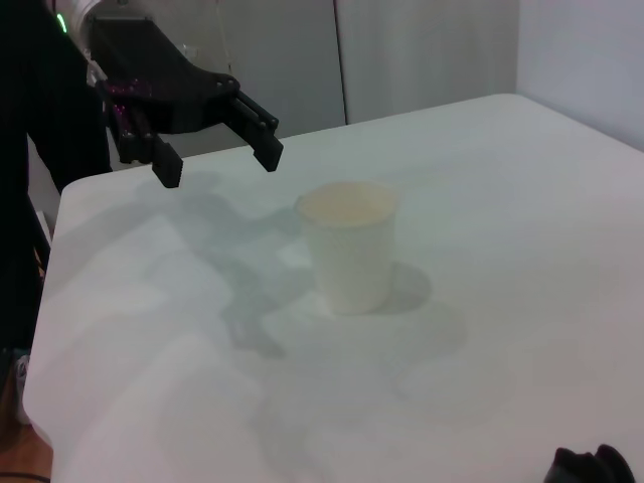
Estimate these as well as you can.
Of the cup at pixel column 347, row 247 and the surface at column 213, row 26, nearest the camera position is the cup at pixel column 347, row 247.
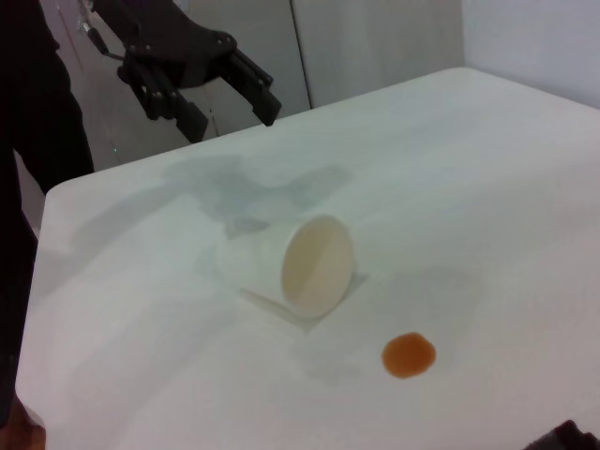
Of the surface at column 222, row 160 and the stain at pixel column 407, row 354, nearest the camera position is the stain at pixel column 407, row 354.
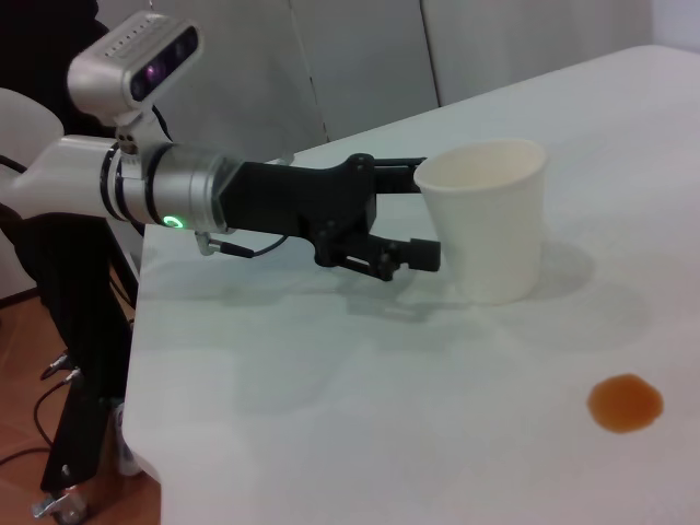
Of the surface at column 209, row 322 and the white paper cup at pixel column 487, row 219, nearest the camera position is the white paper cup at pixel column 487, row 219.
